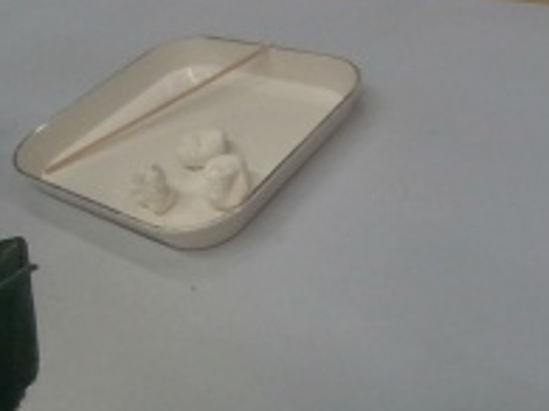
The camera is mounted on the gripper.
I'd like to know which is nearer the camera: the surface at (496, 401) or the surface at (139, 367). Reply in plain English.
Comparing the surface at (496, 401) with the surface at (139, 367), the nearer to the camera is the surface at (496, 401).
How far does the camera sit from the surface at (322, 212)? Reply in plain English.
Seen from the camera, the surface at (322, 212) lies at a depth of 273 millimeters.
Is it more than 590 millimeters from the camera to the surface at (192, 282)?
nope
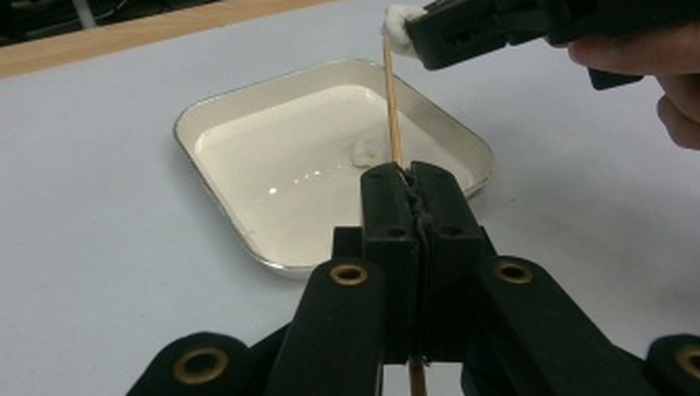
I'd like to know which is nearer the camera: the shallow cream dish at pixel (231, 114) or the surface at (340, 267). Reply in plain English.
Comparing the shallow cream dish at pixel (231, 114) with the surface at (340, 267), the nearer to the camera is the surface at (340, 267).
How far does the camera sit from the surface at (181, 156)? Reply in plain English.
Seen from the camera, the surface at (181, 156) lies at a depth of 281 millimeters.
Is it more than 400 millimeters from the camera to the surface at (168, 304)?
nope
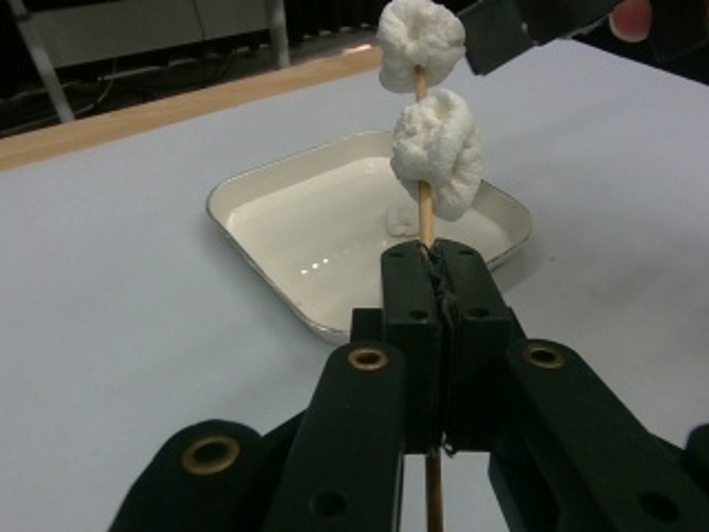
I'd like to know which is nearer the camera: the surface at (149, 134) or the surface at (574, 216). Reply in plain English.
Comparing the surface at (149, 134) with the surface at (574, 216), the nearer to the camera is the surface at (574, 216).
How far does the camera sit from the surface at (415, 67)? Reply in plain English.
Seen from the camera, the surface at (415, 67) lies at a depth of 120 millimeters.
Is it more than 93 millimeters from the camera to the surface at (650, 331)?
yep
